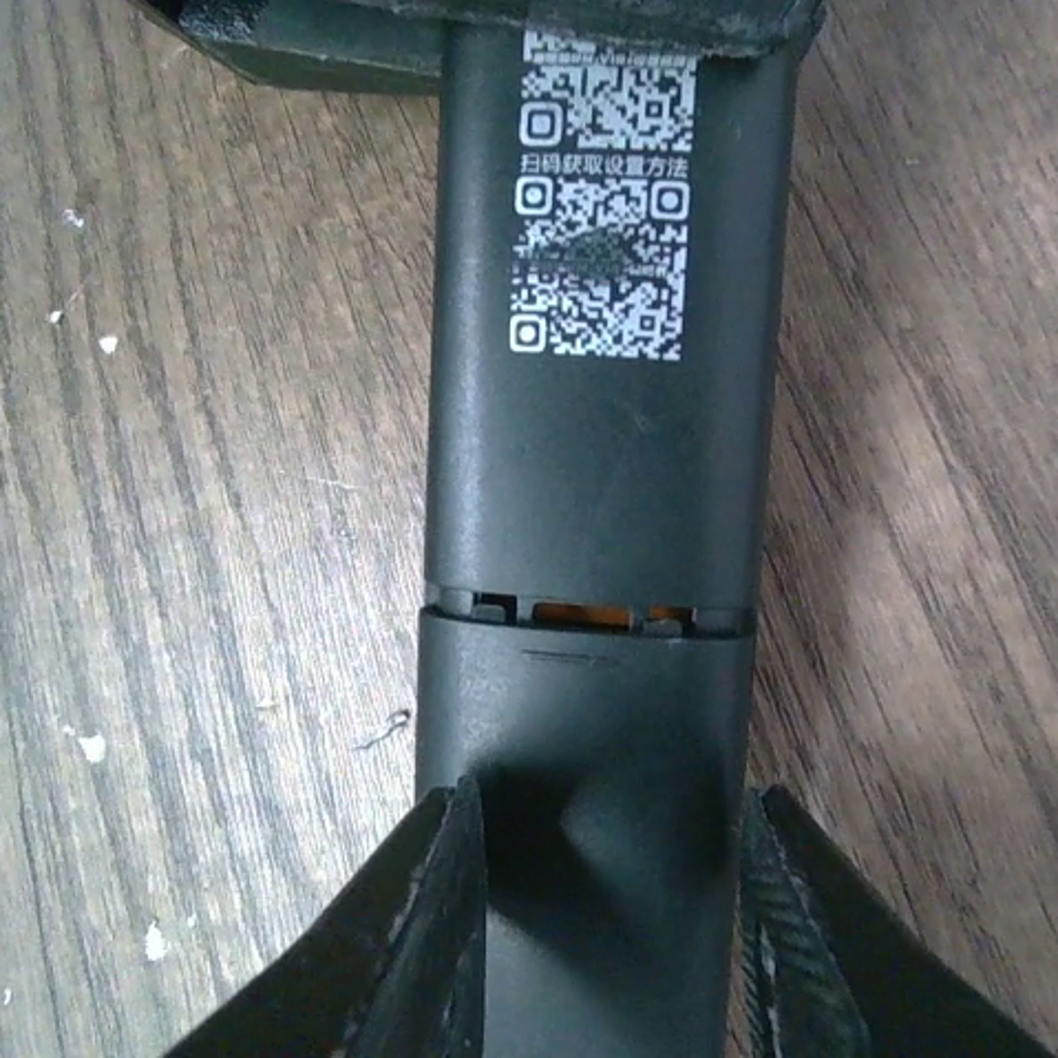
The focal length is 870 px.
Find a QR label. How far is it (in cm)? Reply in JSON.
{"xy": [601, 195], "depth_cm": 9.2}
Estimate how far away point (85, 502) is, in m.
0.147
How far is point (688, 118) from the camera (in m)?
0.090
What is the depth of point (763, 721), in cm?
11.4
